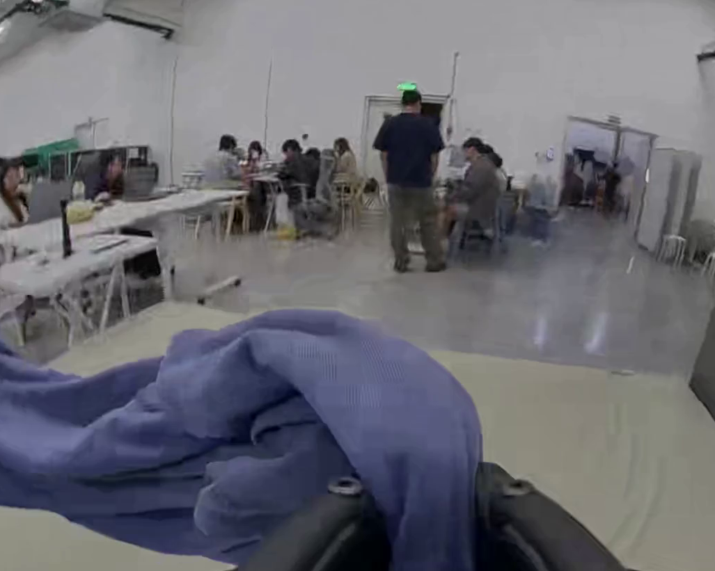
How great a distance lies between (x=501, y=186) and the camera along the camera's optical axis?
3.745 meters

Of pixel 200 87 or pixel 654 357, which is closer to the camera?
pixel 654 357

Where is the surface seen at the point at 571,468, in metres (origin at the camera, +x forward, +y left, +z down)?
(0.691, -0.439, 0.392)

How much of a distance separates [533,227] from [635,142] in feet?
9.180

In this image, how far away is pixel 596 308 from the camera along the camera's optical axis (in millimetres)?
3196

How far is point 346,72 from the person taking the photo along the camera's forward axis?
654.1cm

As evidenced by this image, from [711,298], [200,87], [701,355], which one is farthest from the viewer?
[200,87]

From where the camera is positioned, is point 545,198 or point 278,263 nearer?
point 278,263

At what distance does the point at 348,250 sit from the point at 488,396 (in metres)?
3.674

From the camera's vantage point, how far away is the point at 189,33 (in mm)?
7114

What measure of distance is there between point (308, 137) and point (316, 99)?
73.1cm

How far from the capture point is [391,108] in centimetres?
651.7

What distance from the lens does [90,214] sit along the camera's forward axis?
1.866 meters

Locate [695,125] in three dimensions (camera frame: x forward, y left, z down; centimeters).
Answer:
(485.2, -584.3, -297.8)

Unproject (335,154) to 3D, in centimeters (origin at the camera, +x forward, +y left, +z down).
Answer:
(472.4, 30.6, -161.2)

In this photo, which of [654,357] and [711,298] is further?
[711,298]

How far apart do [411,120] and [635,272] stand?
140.05 inches

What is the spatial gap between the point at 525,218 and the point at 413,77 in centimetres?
313.5

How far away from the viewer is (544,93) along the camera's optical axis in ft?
18.600

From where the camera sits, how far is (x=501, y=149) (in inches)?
243.27

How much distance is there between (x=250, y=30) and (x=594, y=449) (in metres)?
8.596

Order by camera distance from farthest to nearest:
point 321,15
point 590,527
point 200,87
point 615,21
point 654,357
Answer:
1. point 200,87
2. point 321,15
3. point 615,21
4. point 654,357
5. point 590,527

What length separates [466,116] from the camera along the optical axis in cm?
618.5
